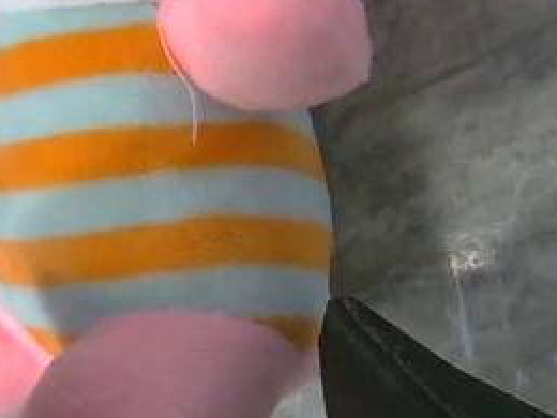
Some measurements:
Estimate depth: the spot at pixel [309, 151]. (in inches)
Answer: About 6.4 in
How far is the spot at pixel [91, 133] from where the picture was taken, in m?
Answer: About 0.145 m
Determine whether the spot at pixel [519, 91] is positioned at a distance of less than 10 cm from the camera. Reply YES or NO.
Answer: NO
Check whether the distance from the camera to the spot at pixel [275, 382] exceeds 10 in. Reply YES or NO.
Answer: NO
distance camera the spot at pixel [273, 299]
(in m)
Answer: About 0.144 m
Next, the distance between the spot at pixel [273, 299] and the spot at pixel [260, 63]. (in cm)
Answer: About 4.0 cm
